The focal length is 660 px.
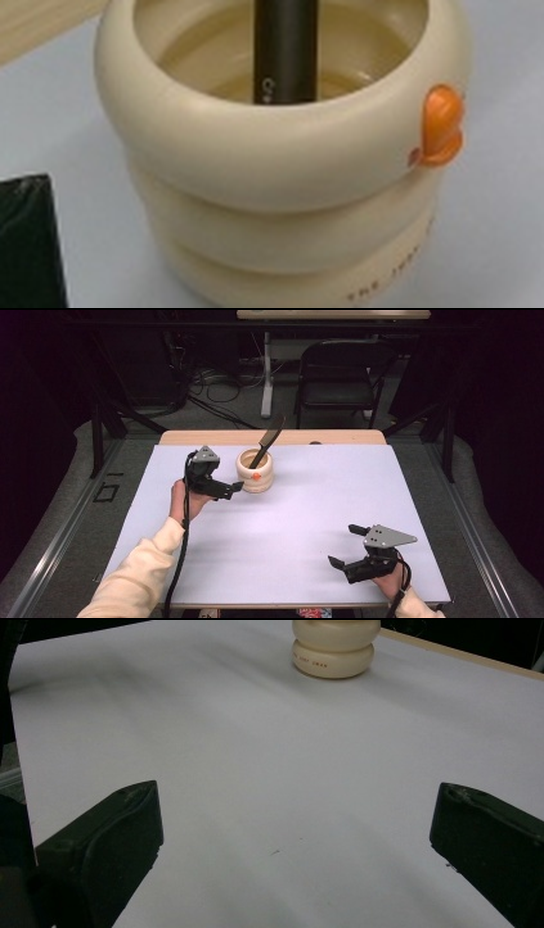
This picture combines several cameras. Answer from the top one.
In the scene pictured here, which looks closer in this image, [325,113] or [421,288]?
[325,113]

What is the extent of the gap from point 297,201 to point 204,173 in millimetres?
24

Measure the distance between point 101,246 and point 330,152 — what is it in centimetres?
12.7

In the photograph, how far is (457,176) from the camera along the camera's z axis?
259 millimetres

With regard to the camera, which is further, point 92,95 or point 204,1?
point 92,95

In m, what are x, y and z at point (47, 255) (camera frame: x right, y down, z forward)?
(-0.030, 0.014, 0.089)

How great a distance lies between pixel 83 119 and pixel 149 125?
13.6 centimetres

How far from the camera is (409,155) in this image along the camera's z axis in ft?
0.53

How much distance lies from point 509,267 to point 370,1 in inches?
4.23

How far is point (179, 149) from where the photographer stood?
0.16 meters

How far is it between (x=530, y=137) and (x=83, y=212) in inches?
7.23

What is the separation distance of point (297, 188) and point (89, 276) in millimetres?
113

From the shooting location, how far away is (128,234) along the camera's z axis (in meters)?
0.25

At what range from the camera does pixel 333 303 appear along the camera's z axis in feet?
0.69

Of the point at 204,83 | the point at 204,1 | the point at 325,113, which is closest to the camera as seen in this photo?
the point at 325,113

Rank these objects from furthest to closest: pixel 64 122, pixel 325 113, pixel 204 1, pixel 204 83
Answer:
1. pixel 64 122
2. pixel 204 83
3. pixel 204 1
4. pixel 325 113

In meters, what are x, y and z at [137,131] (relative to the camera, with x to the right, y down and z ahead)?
(-0.033, -0.005, 0.167)

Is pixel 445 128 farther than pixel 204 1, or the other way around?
pixel 204 1

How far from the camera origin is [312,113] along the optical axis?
0.501 ft

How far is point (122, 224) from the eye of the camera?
25.4 cm

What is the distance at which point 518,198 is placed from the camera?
250 mm

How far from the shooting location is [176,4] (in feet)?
0.67

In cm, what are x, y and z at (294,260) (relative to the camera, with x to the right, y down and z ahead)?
(0.7, 3.1, 18.5)
